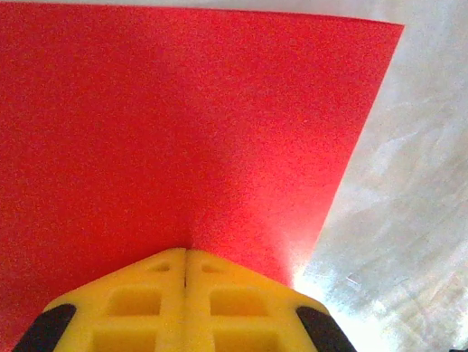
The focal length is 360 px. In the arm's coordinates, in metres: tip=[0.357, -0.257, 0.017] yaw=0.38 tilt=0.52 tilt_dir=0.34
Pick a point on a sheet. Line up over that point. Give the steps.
Sheet: at (134, 126)
Where the gripper would land: (184, 265)
Gap right in the picture ~ -0.012 m
Gap up in the picture ~ 0.045 m
Picture right, in the arm's axes = (cos(yaw), sin(yaw)) = (cos(0.38), sin(0.38)) = (0.929, 0.371)
Picture up, in the arm's axes = (-sin(yaw), cos(yaw)) = (-0.371, 0.929)
Move = gap right * picture right + gap up * picture up = -0.012 * (0.929, 0.371) + 0.045 * (-0.371, 0.929) = (-0.028, 0.037) m
Goal = tip + move = (0.357, -0.257) + (-0.028, 0.037) = (0.329, -0.220) m
Length of the move = sqrt((-0.028)**2 + 0.037**2) = 0.046 m
Already lined up (within 0.02 m)? 0.046 >= 0.02, so no
